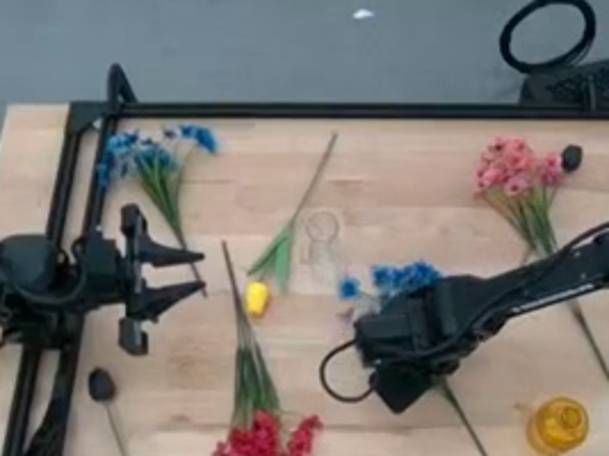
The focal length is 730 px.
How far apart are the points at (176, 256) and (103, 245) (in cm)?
9.6
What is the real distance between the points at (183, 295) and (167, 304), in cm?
2.6
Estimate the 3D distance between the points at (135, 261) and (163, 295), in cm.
6.4
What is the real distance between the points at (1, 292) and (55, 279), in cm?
6.8
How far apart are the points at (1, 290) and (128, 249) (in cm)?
14.7
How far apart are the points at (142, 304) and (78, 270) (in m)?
0.091
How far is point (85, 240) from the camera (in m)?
0.826
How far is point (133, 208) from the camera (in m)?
0.889
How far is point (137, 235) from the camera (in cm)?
89.7
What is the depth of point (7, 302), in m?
0.831
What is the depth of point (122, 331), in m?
0.826
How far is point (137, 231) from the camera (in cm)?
90.6
